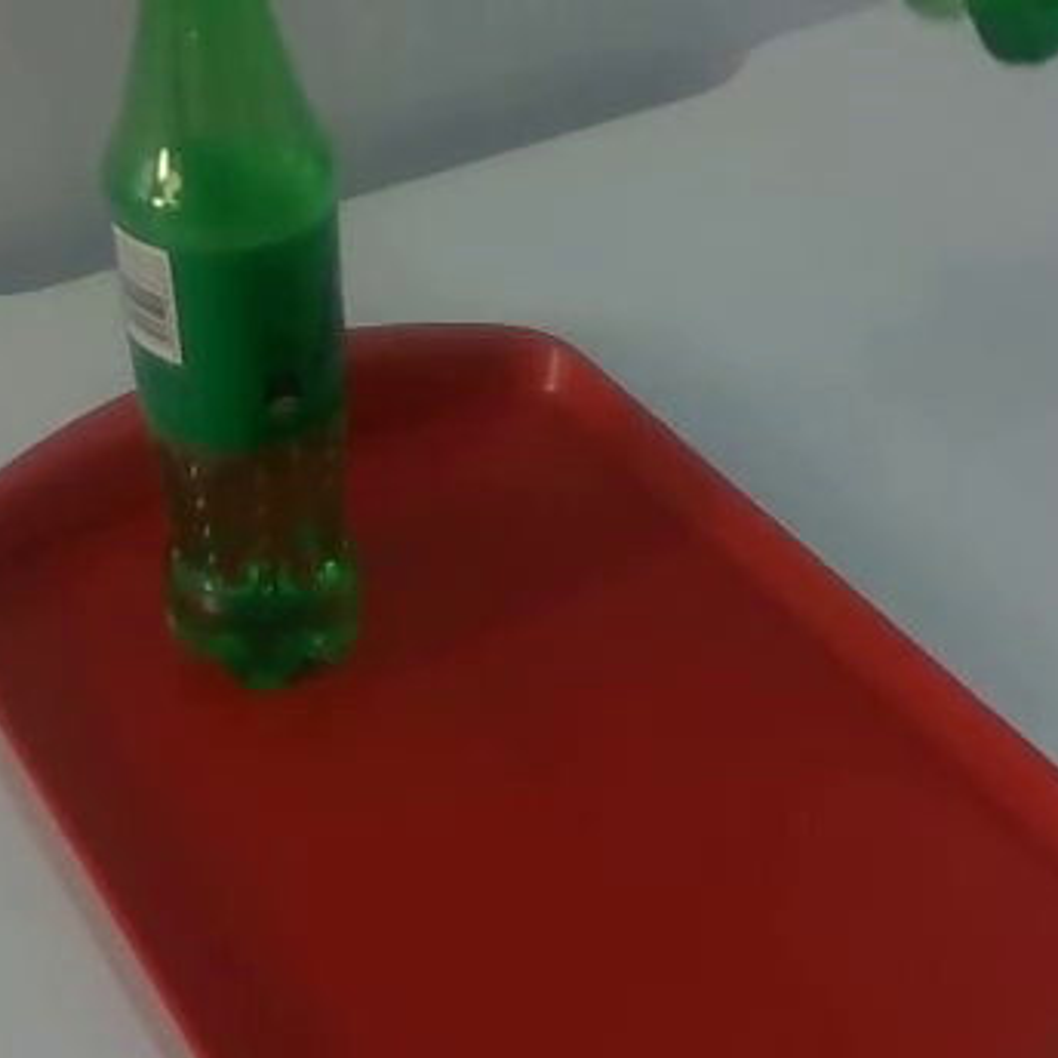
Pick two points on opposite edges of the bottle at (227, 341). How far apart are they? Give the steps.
True span: about 5.6 cm
Edge pixels: (129, 347), (338, 336)
Span in pixels = sqrt((338 - 129)^2 + (347 - 336)^2) = 209 px
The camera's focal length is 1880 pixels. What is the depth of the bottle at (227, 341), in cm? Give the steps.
Depth = focal length * true span / span in pixels = 1880 * 5.6 / 209 = 50.4 cm
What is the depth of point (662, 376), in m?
0.712
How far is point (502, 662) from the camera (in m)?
0.600
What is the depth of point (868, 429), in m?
0.686
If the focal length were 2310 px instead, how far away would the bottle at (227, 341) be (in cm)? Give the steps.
Depth = focal length * true span / span in pixels = 2310 * 5.6 / 209 = 61.9 cm
